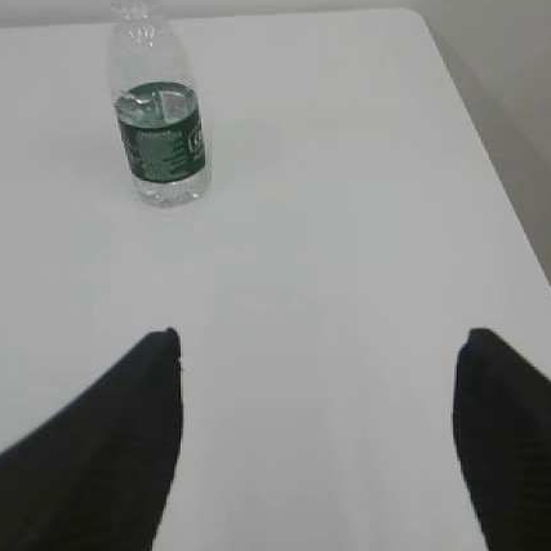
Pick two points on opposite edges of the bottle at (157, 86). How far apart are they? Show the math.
Real size: about 5.6 cm
Endpoints: (112, 98), (191, 79)
Size in pixels = sqrt((191 - 112)^2 + (98 - 79)^2) = 81 px
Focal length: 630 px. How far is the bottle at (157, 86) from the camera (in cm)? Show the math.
Depth = focal length * real size / size in pixels = 630 * 5.6 / 81 = 43.6 cm
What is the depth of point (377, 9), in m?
0.737
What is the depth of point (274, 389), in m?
0.395
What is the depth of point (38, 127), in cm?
57.0
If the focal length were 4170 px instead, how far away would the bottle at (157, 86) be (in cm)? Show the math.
Depth = focal length * real size / size in pixels = 4170 * 5.6 / 81 = 288.3 cm
